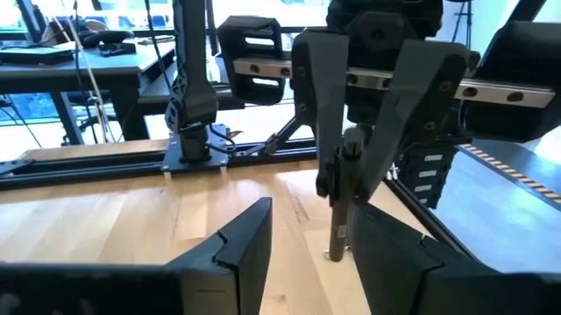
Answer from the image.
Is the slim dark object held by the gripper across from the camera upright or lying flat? Upright
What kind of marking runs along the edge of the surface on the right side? It has a strip of diagonal hazard-style stripes.
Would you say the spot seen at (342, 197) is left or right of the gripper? right
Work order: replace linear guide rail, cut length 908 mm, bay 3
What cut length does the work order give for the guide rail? The cut length given is 908 mm.
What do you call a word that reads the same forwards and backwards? A palindrome
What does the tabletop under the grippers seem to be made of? It seems to be made of light-coloured wood.
